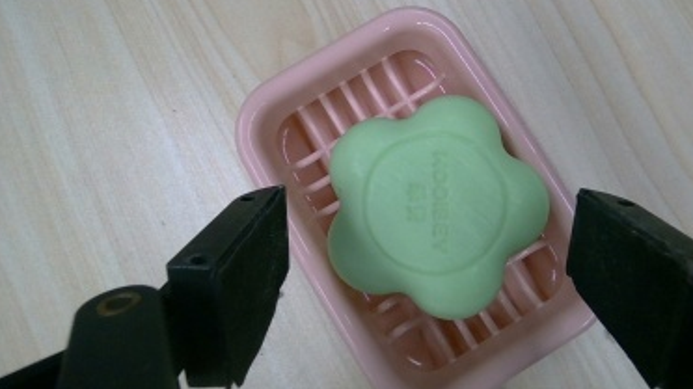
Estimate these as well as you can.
need distance the green flower-shaped soap bar seen at 442,213 to the pink soap dish seen at 405,62
Measure in centimetres. Tell me briefly.
Answer:
Roughly 7.1cm.
how wide would u say the green flower-shaped soap bar is
Measure in centimetres. Tell me briefly.
Answer:
I'd say 5.7cm.
